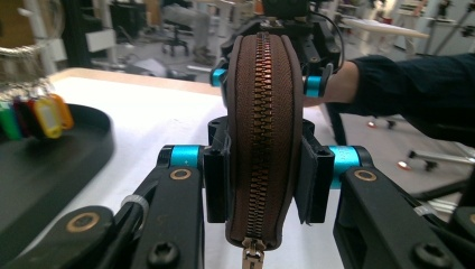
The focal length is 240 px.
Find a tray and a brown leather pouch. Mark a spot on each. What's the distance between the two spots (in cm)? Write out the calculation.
Tray: pixel (48, 167), depth ≈ 25.5 cm
Brown leather pouch: pixel (264, 74), depth ≈ 8.7 cm
Offset across the image ≈ 21.7 cm
Depth offset = 25.5 - 8.7 = 16.8 cm
Distance = √(offset across the image² + depth offset²) = √(21.7² + 16.8²) = 27.4 cm
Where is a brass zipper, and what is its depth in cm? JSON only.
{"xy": [252, 243], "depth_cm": 9.9}
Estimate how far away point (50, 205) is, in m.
0.195
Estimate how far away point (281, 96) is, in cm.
8.5
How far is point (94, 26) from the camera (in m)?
2.253
